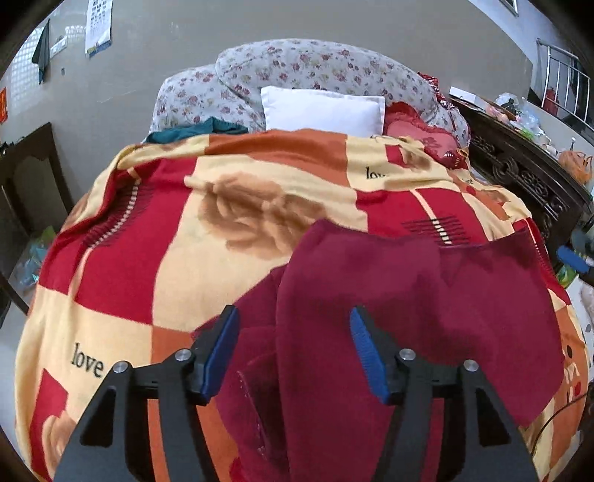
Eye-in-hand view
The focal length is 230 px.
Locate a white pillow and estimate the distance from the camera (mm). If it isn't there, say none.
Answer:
(323, 107), 586 mm
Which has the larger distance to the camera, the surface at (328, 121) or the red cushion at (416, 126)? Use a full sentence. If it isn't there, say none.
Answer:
Between the surface at (328, 121) and the red cushion at (416, 126), the more distant from the lens is the red cushion at (416, 126).
